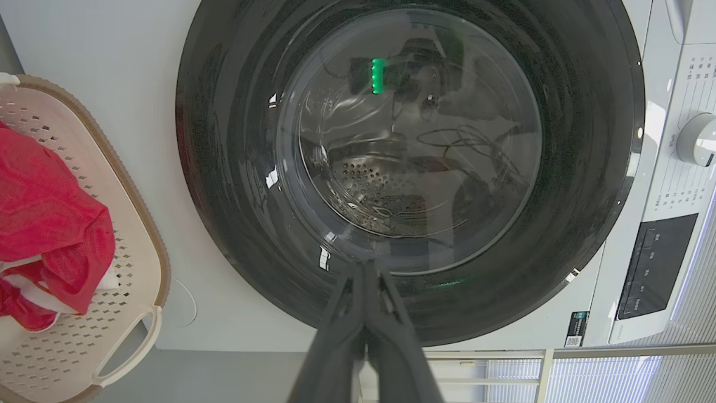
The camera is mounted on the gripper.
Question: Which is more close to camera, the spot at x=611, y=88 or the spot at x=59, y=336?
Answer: the spot at x=611, y=88

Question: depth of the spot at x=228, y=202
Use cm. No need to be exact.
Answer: 38 cm

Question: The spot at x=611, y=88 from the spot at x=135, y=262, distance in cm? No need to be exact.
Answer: 54 cm

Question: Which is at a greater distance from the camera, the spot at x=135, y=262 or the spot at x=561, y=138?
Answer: the spot at x=135, y=262

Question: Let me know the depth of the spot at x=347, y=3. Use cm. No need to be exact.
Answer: 31 cm

